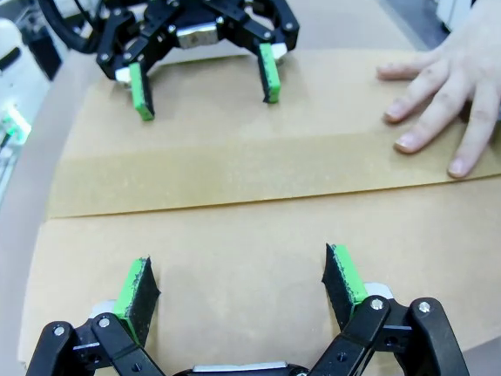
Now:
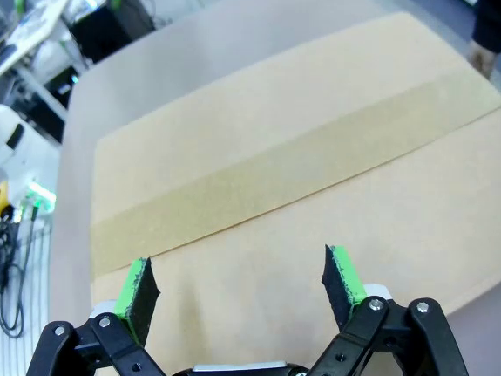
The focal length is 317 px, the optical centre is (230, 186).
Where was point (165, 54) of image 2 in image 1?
hidden
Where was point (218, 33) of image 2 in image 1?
hidden
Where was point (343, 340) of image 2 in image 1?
on the gripper
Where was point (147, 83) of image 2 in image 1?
hidden
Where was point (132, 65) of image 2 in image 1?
hidden
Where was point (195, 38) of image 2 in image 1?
hidden
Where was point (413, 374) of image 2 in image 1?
on the gripper
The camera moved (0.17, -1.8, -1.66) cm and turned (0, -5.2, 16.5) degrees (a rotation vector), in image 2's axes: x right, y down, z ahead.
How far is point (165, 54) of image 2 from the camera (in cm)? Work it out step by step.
Match in image 1: hidden, so can't triangulate
Estimated depth: about 54.4 cm
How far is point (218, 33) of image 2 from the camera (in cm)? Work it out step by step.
Match in image 1: hidden, so can't triangulate
Estimated depth: about 53.0 cm
